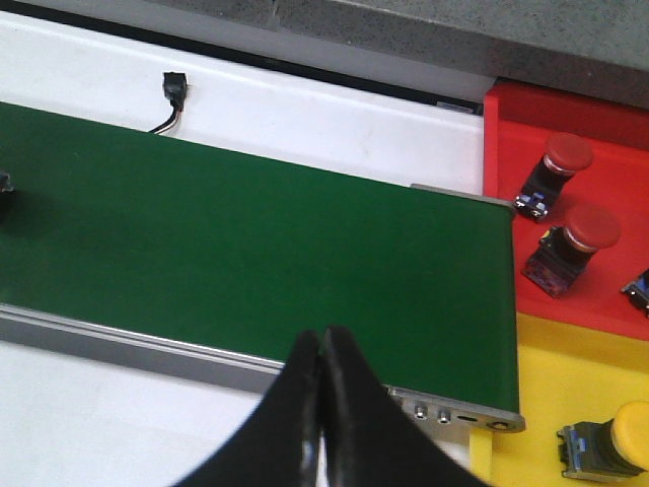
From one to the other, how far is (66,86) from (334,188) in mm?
303

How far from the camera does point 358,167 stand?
0.46 meters

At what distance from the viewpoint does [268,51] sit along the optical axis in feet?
1.71

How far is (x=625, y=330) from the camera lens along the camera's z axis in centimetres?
36.0

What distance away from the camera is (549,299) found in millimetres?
400

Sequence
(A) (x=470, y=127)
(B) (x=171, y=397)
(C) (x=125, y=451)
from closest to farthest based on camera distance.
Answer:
(C) (x=125, y=451) < (B) (x=171, y=397) < (A) (x=470, y=127)

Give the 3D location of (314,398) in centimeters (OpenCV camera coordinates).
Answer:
(-0.1, 2.8, 8.4)

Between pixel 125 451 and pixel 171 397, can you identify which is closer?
pixel 125 451

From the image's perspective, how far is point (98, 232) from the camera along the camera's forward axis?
0.32 meters

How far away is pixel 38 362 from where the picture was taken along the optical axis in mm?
340

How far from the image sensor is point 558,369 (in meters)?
0.37

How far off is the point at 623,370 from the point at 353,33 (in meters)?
0.36

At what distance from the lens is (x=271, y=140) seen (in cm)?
47.2

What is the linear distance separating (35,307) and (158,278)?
0.07 m

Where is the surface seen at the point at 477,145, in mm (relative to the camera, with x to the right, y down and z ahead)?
(153, -85, 494)

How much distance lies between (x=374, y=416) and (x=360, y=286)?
0.798 feet

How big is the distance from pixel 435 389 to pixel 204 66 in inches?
15.53

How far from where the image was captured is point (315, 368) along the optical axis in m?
0.09

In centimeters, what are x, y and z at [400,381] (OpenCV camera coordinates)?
(4.5, 8.6, 28.9)

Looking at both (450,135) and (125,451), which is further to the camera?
(450,135)

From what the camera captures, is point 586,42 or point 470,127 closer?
point 586,42

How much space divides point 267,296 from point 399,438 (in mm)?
243

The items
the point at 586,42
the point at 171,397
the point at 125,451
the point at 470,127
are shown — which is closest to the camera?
the point at 125,451
